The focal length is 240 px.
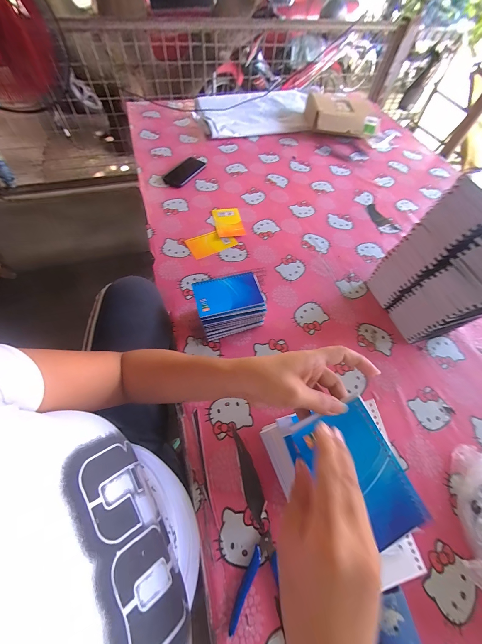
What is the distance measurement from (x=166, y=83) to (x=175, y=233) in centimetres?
99.4

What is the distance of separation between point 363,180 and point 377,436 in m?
0.948

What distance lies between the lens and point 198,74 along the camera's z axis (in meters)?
1.093

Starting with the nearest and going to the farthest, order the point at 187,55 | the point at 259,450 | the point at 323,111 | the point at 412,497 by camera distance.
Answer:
1. the point at 412,497
2. the point at 259,450
3. the point at 323,111
4. the point at 187,55

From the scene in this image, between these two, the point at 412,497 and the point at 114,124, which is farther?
the point at 114,124

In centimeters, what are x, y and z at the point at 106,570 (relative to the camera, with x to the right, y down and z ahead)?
(-8.7, 16.1, 15.6)

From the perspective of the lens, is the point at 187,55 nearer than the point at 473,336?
No

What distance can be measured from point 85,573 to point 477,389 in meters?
0.709

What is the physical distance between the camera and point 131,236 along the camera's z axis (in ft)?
5.222

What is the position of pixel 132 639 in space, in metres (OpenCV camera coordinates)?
(-0.065, 0.190, 0.144)

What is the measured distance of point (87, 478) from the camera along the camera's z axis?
0.180m

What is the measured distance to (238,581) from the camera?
34.6 cm

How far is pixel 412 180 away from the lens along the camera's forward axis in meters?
0.906

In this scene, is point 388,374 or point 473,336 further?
point 473,336

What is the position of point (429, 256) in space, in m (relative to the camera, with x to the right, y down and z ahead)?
(0.381, -0.133, 0.485)

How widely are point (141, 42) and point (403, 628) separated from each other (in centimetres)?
183.8

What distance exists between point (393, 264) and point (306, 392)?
479 millimetres

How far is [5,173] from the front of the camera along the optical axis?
116.4 cm

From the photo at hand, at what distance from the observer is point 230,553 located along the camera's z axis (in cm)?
36.2

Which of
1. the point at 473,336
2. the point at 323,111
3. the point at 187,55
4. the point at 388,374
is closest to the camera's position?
the point at 388,374

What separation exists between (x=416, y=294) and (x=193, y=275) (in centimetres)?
51.2

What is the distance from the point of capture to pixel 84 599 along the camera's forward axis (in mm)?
139

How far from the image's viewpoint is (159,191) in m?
0.798
